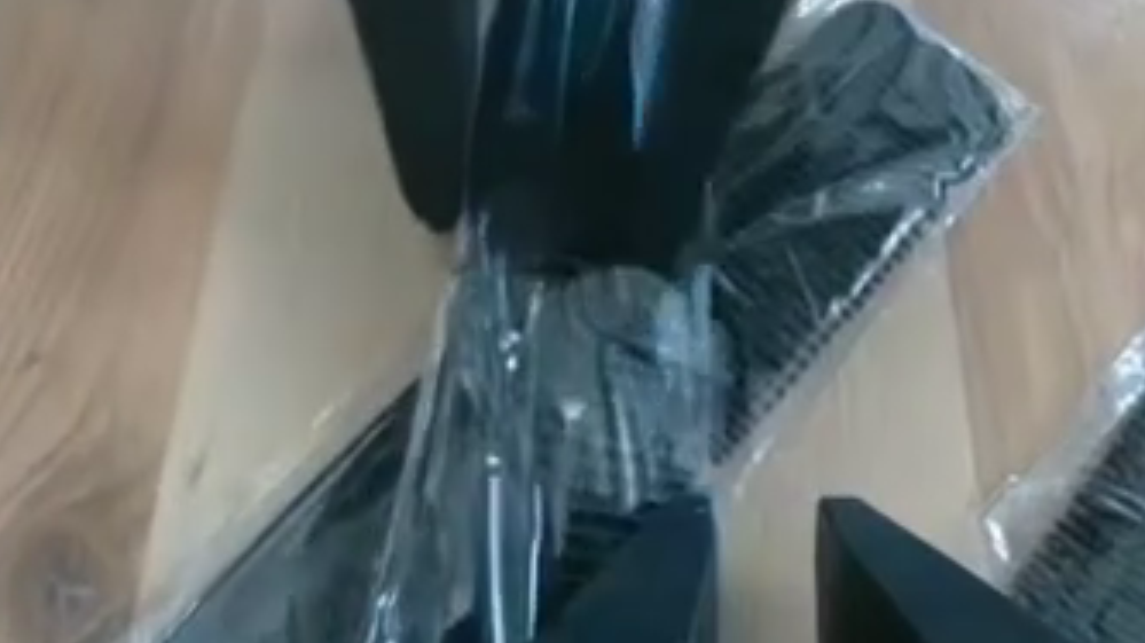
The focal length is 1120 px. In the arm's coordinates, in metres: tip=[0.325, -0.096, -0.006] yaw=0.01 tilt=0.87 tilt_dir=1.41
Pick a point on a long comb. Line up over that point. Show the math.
Long comb: at (572, 452)
Going straight down, the gripper lands at: (754, 570)
Gap right in the image ≈ -0.020 m
Gap up in the image ≈ 0.009 m
Image right, in the arm's axes = (cos(yaw), sin(yaw)) = (cos(0.01), sin(0.01)) = (1.000, 0.010)
Image up, in the arm's axes = (-sin(yaw), cos(yaw)) = (-0.010, 1.000)
Move = gap right × image right + gap up × image up = -0.020 × (1.000, 0.010) + 0.009 × (-0.010, 1.000) = (-0.020, 0.009) m
Goal = tip + move = (0.325, -0.096) + (-0.020, 0.009) = (0.305, -0.087) m
Length of the move = √((-0.020)² + 0.009²) = 0.022 m
Lined up already (within 0.02 m)? 0.022 ≥ 0.02, so no
